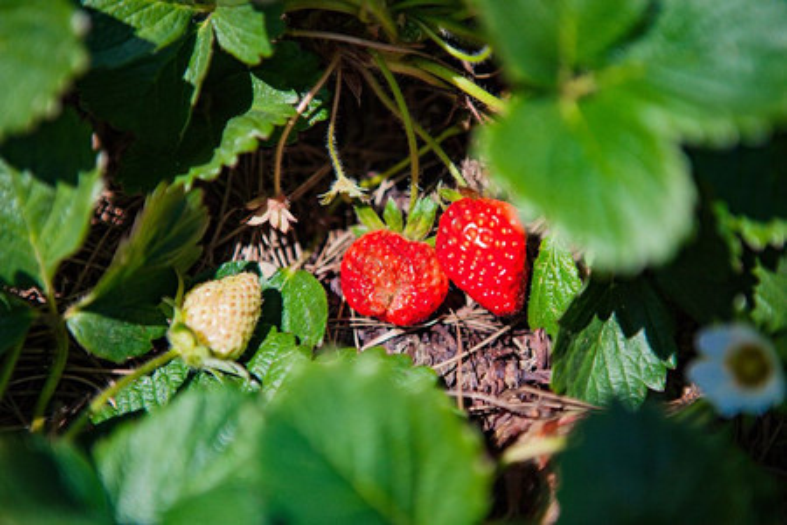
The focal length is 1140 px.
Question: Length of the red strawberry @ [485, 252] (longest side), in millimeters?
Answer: Approx. 31 millimeters.

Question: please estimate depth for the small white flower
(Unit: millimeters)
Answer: Approx. 242 millimeters.

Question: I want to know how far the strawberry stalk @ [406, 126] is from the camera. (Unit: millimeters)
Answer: Approx. 296 millimeters.

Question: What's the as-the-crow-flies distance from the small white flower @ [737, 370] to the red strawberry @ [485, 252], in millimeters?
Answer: Approx. 70 millimeters.

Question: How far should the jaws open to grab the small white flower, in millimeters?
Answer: Approx. 22 millimeters.

